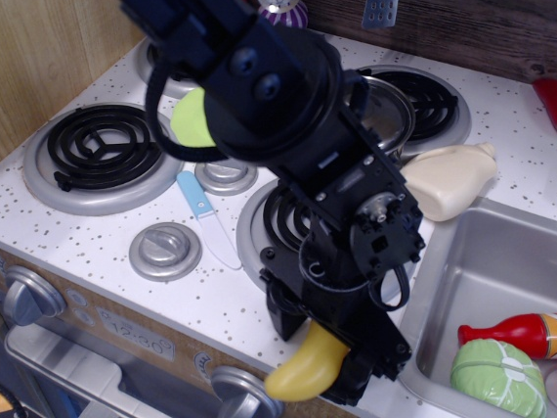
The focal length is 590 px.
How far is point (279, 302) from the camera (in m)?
0.354
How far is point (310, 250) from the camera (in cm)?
30.3
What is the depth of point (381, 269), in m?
0.280
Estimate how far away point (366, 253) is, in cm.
26.0
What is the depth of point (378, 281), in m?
0.337
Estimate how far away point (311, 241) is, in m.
0.297
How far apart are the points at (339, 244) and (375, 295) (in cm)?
8.6
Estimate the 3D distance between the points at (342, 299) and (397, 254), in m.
0.043
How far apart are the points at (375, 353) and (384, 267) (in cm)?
7.1
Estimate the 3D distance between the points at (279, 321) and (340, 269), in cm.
10.6
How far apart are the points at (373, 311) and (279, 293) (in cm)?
5.7
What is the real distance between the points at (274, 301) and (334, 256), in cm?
9.6
